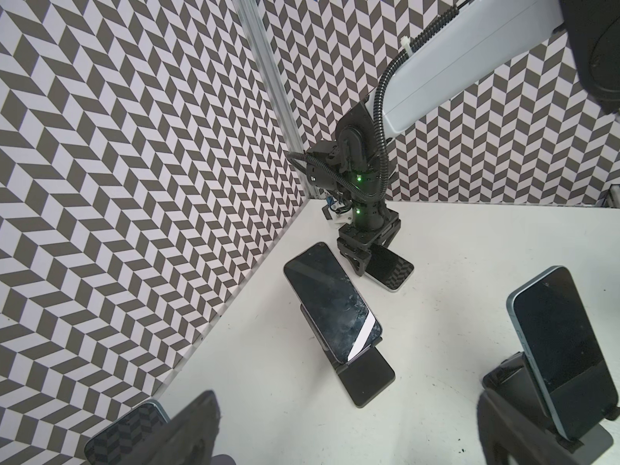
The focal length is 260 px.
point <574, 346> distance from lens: 0.213 metres
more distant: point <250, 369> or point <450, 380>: point <250, 369>
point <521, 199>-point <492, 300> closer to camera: point <492, 300>
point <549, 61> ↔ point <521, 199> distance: 0.258 metres
